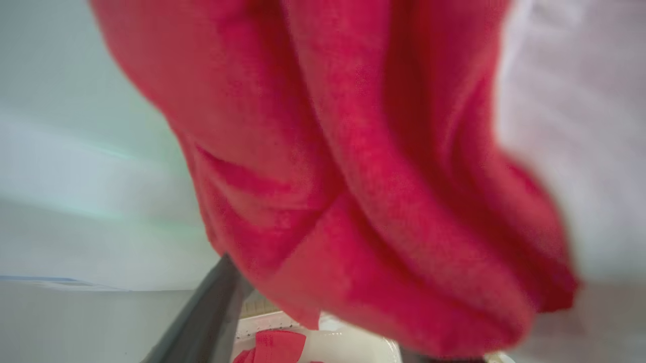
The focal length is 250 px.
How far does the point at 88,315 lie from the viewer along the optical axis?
0.249 meters

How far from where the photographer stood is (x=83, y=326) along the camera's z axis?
246 mm
